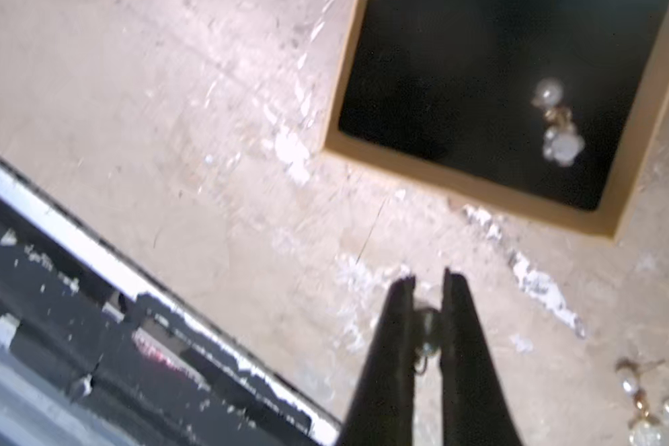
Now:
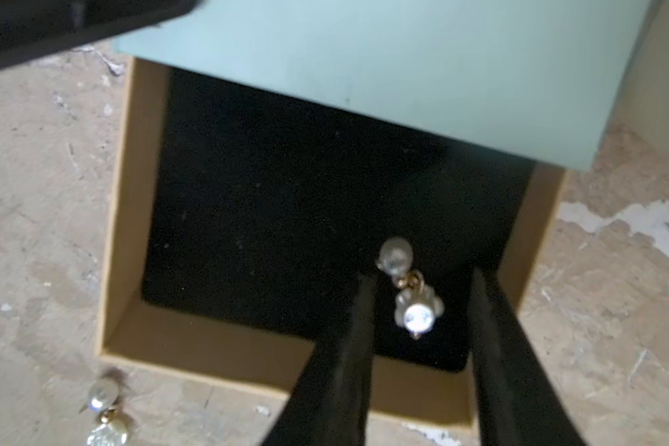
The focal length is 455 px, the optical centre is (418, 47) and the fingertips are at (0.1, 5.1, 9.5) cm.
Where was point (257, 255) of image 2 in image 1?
[432, 95]
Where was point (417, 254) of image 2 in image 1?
[566, 93]
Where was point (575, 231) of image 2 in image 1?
out of view
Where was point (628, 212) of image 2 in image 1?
out of view
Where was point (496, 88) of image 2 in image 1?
out of view
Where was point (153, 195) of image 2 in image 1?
[359, 39]
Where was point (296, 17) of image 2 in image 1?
out of view
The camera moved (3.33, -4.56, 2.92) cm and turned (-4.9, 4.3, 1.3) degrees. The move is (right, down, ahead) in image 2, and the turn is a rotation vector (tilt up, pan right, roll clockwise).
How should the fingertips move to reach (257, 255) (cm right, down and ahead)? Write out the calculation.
In image 1: (432, 95)
Lens distortion: small
With the camera's turn undone = (432, 95) rotated by (4.9, -4.3, -1.3) degrees = (398, 56)
Disparity in y = 56 - 255 = -199 px
Pixels from centre = 56 - 47 = 9 px
Depth = (focal length · move down - pixels from centre · move ahead) / disparity = (455 · (-4.56) - 9 · 2.92) / (-199) = (-2074.8 - 26.28) / (-199) = -2101.08 / (-199) = 10.6 cm
Right of the camera ≈ -3.8 cm
Down from the camera ≈ 4.5 cm
From the fingertips = (right, down, depth) - fingertips = (-3.8, 4.5, 10.6) - (0.1, 5.1, 9.5) = (-3.9, -0.6, 1.1) cm
Between the fingers? maybe
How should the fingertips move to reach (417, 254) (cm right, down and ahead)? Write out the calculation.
In image 1: (566, 93)
Lens distortion: small
With the camera's turn undone = (566, 93) rotated by (4.9, -4.3, -1.3) degrees = (529, 50)
Disparity in y = 50 - 254 = -204 px
Pixels from centre = 50 - 47 = 3 px
Depth = (focal length · move down - pixels from centre · move ahead) / disparity = (455 · (-4.56) - 3 · 2.92) / (-204) = (-2074.8 - 8.76) / (-204) = -2083.56 / (-204) = 10.2 cm
Right of the camera ≈ 0.0 cm
Down from the camera ≈ 4.3 cm
From the fingertips = (right, down, depth) - fingertips = (0.0, 4.3, 10.2) - (0.1, 5.1, 9.5) = (-0.1, -0.8, 0.7) cm
Between the fingers? maybe
